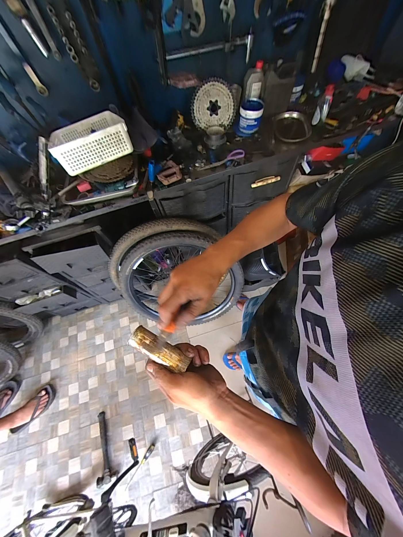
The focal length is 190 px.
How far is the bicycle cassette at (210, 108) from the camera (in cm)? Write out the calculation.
Opposite edges: (206, 80), (206, 131)
True size: about 23.4 cm
Size in the image = 131 - 80 = 51 px
Depth = focal length * true size / size in the image = 190 * 23.4 / 51 = 87.2 cm
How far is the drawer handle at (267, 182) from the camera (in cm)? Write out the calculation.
Opposite edges: (250, 185), (280, 176)
True size: about 14.9 cm
Size in the image = sqrt((280 - 250)^2 + (185 - 176)^2) = 31 px
Depth = focal length * true size / size in the image = 190 * 14.9 / 31 = 91.3 cm
